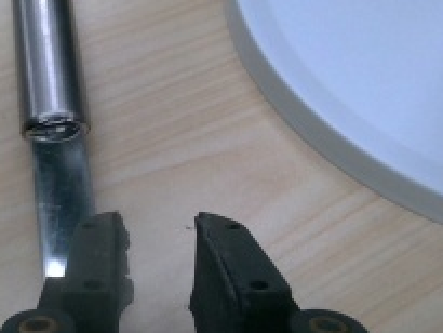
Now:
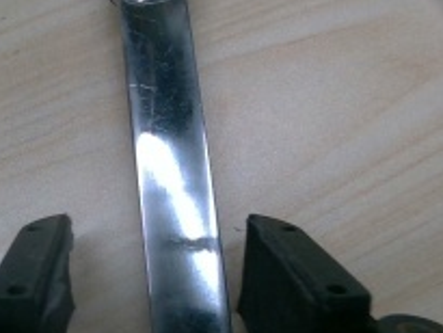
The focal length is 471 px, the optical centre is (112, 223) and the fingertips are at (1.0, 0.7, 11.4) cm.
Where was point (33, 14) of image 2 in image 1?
out of view
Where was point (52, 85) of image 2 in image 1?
out of view
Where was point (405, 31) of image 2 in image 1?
[261, 155]
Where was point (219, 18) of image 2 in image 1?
[116, 150]
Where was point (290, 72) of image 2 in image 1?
[175, 189]
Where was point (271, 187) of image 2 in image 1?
[167, 281]
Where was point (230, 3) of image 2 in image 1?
[124, 138]
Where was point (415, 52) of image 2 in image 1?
[271, 171]
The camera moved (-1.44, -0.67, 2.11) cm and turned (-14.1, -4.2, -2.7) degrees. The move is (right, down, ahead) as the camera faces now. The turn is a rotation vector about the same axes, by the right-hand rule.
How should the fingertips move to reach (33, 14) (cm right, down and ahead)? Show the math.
In image 1: out of view, so can't triangulate
Depth by eye ≈ 13.0 cm
Right of the camera = (x − centre x) × depth / focal length = (33 − 112) × 13.0 / 471 = -2.2 cm
Down from the camera = (y − centre y) × depth / focal length = (14 − 223) × 13.0 / 471 = -5.8 cm
From the fingertips = (right, down, depth) − fingertips = (-2.2, -5.8, 13.0) − (1.0, 0.7, 11.4) = (-3.2, -6.5, 1.6) cm
Between the fingers? no
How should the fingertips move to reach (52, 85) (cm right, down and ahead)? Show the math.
In image 1: out of view, so can't triangulate
Depth by eye ≈ 12.6 cm
Right of the camera = (x − centre x) × depth / focal length = (52 − 112) × 12.6 / 471 = -1.6 cm
Down from the camera = (y − centre y) × depth / focal length = (85 − 223) × 12.6 / 471 = -3.7 cm
From the fingertips = (right, down, depth) − fingertips = (-1.6, -3.7, 12.6) − (1.0, 0.7, 11.4) = (-2.6, -4.4, 1.2) cm
Between the fingers? no
